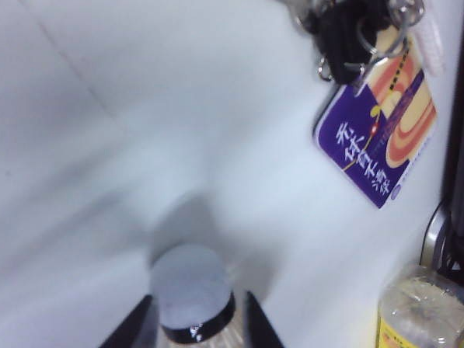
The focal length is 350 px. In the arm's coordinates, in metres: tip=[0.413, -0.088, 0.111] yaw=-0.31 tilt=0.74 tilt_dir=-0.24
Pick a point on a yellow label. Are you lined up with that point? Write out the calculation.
Yellow label: pixel (389, 335)
Spot straight below the gripper: (173, 277)
Error right in the image ≈ 0.187 m
Error up in the image ≈ -0.172 m
Image right, in the arm's axes = (cos(yaw), sin(yaw)) = (cos(-0.31), sin(-0.31)) = (0.952, -0.305)
Image up, in the arm's axes = (-sin(yaw), cos(yaw)) = (0.305, 0.952)
Move = error right · image right + error up · image up = 0.187 · (0.952, -0.305) + (-0.172) · (0.305, 0.952) = (0.126, -0.221) m
Goal = tip + move = (0.413, -0.088) + (0.126, -0.221) = (0.539, -0.309) m
Length of the move = √(0.126² + (-0.221)²) = 0.254 m
Lined up (within 0.02 m)? 0.254 ≥ 0.02, so no
